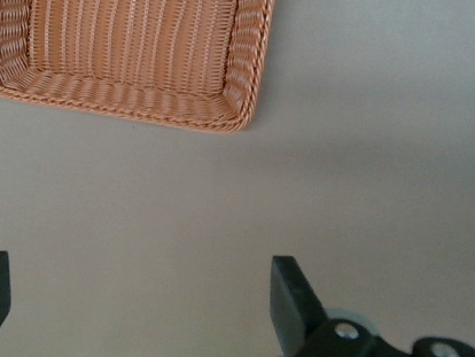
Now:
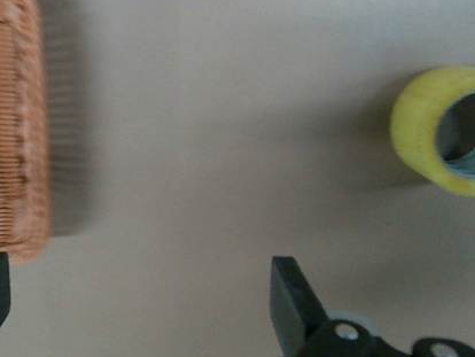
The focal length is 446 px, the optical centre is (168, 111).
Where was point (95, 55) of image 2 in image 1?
[290, 1]
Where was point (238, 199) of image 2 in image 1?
[369, 119]
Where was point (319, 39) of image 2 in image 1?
[446, 11]
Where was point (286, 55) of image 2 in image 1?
[421, 20]
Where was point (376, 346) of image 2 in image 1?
on the gripper
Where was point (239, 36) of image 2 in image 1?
[391, 1]
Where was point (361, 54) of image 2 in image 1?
[474, 26]
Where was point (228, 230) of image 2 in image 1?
[358, 141]
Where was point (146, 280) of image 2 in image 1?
[291, 172]
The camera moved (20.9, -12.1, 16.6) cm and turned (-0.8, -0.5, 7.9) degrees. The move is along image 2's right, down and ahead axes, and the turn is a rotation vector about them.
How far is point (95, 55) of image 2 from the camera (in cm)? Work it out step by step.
In image 1: (290, 1)
Lens distortion: small
Without the rotation = (290, 1) rotated by (0.8, 0.5, -7.9) degrees = (278, -22)
Shift in x = 278 - 95 = 183 px
Pixels from centre = 278 - 168 = 110 px
Depth = (focal length × move right - pixels from centre × move ahead) / shift = (446 × 20.9 - 110 × 16.6) / 183 = (9321.4 - 1826) / 183 = 7495.4 / 183 = 41.0 cm
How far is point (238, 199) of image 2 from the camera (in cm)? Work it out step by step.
In image 1: (369, 119)
Lens distortion: small
Without the rotation = (369, 119) rotated by (0.8, 0.5, -7.9) degrees = (373, 85)
Shift in x = 373 - 238 = 135 px
Pixels from centre = 373 - 168 = 205 px
Depth = (focal length × move right - pixels from centre × move ahead) / shift = (446 × 20.9 - 205 × 16.6) / 135 = (9321.4 - 3403) / 135 = 5918.4 / 135 = 43.8 cm
